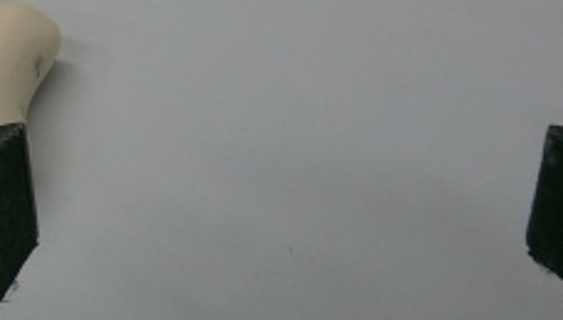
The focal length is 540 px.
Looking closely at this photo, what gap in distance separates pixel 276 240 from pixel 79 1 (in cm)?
16.1

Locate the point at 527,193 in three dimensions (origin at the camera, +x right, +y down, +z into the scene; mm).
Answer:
(76, 10, 175)

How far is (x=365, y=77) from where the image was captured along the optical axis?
212 mm

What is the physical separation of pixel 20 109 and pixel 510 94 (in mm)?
175

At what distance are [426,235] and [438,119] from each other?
0.052m

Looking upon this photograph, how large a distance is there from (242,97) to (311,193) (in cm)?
5.1

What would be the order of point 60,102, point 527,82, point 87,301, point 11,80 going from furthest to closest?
point 527,82 → point 60,102 → point 11,80 → point 87,301

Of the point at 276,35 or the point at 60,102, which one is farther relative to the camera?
the point at 276,35

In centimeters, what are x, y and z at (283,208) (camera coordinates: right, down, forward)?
(0.0, 1.4, 16.5)

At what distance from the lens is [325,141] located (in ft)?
0.608

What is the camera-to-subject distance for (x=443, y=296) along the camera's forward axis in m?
0.148

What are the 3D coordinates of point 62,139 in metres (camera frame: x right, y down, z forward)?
(-0.076, -0.007, 0.179)

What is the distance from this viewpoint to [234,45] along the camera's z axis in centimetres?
22.3

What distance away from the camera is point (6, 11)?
0.586 feet

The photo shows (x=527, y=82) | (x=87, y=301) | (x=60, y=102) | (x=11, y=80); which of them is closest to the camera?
(x=87, y=301)

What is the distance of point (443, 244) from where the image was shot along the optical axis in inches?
6.28

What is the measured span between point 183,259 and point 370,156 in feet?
0.234

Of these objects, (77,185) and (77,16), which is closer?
(77,185)

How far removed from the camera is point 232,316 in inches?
5.51

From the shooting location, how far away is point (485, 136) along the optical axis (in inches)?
7.55

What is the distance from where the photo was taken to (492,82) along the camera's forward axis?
0.701ft

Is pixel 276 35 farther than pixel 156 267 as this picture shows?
Yes

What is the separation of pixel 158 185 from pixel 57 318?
0.161 feet
